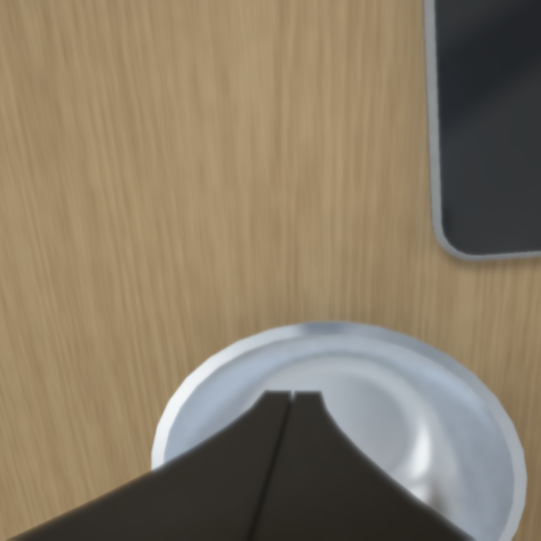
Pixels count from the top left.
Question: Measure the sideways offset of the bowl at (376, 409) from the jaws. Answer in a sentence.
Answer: Measured sideways from the fingers, the position of the bowl is 0.7 inches right.

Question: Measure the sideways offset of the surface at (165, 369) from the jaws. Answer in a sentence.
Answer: Measured sideways from the fingers, the position of the surface at (165, 369) is 1.8 inches left.

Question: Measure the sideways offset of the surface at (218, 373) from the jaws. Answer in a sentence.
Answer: Measured sideways from the fingers, the position of the surface at (218, 373) is 0.9 inches left.

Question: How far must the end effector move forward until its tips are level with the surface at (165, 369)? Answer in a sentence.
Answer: The approach depth from the fingertips to the surface at (165, 369) is about 2.1 inches.

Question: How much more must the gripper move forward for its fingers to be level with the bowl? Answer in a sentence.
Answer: The bowl lies ahead of the gripper tips, along the gripper axis, by 1.9 inches.

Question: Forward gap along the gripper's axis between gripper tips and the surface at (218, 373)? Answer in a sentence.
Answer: In the pointing direction, the distance still to close between the jaws and the surface at (218, 373) is 1.2 inches.

